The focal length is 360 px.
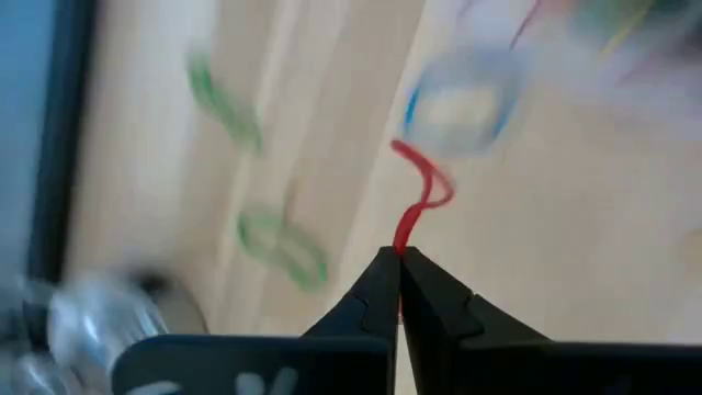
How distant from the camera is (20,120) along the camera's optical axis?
289 millimetres

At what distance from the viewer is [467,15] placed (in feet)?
0.66

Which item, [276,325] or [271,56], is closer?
[271,56]

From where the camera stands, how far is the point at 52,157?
284 mm

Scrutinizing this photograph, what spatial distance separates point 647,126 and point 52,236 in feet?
1.45

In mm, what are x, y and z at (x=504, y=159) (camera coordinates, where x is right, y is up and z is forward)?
(87, 24, 206)

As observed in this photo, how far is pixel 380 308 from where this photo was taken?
0.07 meters

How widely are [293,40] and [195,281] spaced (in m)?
0.19

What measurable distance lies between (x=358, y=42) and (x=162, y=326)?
0.23 meters

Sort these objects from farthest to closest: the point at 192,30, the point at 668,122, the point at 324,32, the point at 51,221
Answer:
the point at 51,221 → the point at 192,30 → the point at 324,32 → the point at 668,122

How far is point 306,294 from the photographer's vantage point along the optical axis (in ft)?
0.82

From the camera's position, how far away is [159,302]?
0.26 meters

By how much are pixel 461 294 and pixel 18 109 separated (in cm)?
37.9

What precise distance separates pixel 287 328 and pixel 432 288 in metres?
0.21

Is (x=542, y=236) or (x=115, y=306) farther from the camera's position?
(x=115, y=306)

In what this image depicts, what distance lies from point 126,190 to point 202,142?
83 mm

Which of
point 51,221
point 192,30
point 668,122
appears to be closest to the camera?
point 668,122

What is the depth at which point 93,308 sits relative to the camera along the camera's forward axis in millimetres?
255

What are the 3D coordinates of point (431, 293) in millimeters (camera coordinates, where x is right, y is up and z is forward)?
(16, -19, 74)

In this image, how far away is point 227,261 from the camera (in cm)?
26.5

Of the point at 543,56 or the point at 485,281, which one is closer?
the point at 543,56

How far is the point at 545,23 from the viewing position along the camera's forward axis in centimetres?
19.0

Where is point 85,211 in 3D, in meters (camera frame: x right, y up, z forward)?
(-0.227, -0.008, 0.297)
